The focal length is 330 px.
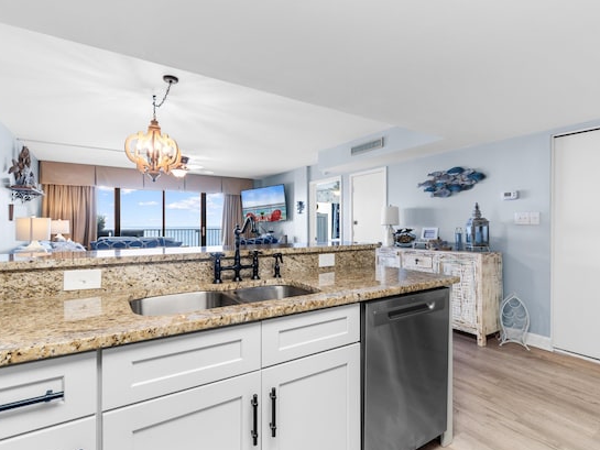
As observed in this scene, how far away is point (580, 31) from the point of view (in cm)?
160

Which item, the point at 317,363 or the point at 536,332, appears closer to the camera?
the point at 317,363

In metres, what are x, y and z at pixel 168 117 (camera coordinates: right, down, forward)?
(-1.43, -1.18, 3.60)

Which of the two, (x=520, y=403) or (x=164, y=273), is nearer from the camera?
(x=164, y=273)

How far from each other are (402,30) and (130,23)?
4.19 ft

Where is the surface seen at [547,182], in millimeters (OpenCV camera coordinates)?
(2430, -421, 3206)

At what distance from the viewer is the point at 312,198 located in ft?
21.2

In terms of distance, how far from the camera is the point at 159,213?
24.6 ft

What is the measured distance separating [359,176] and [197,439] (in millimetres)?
4764

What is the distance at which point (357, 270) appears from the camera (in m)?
2.23

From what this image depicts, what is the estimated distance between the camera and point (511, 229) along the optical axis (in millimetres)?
3487

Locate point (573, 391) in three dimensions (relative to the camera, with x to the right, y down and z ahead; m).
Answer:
(2.00, 1.22, 2.39)

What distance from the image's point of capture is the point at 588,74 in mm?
2040

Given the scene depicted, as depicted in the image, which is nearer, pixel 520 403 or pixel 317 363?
pixel 317 363

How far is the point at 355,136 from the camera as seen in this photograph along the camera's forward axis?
4406 millimetres

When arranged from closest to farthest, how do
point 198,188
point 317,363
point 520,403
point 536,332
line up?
point 317,363 < point 520,403 < point 536,332 < point 198,188

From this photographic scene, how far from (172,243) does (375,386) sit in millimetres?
5188

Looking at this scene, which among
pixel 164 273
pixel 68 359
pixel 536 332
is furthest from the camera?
pixel 536 332

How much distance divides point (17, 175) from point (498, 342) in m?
6.05

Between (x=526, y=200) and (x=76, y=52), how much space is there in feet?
13.5

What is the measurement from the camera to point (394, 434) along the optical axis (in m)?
1.56

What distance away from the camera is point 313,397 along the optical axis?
1335mm

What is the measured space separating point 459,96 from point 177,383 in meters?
2.50
